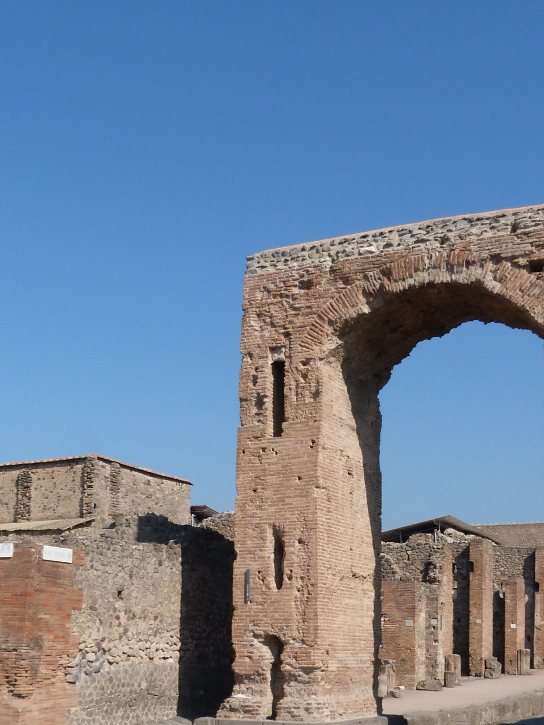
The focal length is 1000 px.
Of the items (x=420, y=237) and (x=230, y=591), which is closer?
(x=420, y=237)

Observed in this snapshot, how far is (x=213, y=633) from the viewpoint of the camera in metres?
13.5

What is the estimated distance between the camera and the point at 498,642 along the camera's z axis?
88.4 ft

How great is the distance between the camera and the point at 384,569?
2271cm

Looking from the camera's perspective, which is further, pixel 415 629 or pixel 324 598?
pixel 415 629

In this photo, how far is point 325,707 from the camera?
1073 centimetres

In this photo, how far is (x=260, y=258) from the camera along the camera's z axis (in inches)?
491

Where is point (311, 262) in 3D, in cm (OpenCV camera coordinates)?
(48, -116, 1209)

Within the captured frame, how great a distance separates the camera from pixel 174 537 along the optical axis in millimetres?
13143

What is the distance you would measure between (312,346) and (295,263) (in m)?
1.09

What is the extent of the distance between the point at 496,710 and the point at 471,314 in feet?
25.5

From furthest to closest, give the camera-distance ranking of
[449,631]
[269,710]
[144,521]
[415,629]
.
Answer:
[449,631], [415,629], [144,521], [269,710]

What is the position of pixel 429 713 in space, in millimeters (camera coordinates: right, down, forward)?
(2345, 5219, 14343)

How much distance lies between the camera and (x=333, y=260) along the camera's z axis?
39.2ft

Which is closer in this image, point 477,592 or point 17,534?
point 17,534

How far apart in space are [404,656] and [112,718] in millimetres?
9550

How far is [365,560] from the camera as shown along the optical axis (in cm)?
1221

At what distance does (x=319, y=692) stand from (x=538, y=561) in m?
20.6

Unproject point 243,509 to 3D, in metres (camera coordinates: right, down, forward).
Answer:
(-0.34, 1.72, 11.63)

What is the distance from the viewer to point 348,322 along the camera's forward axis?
38.5 ft

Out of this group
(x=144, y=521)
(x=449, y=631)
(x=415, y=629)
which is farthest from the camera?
(x=449, y=631)

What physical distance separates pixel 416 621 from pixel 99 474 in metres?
14.4

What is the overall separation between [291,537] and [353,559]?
3.56 ft
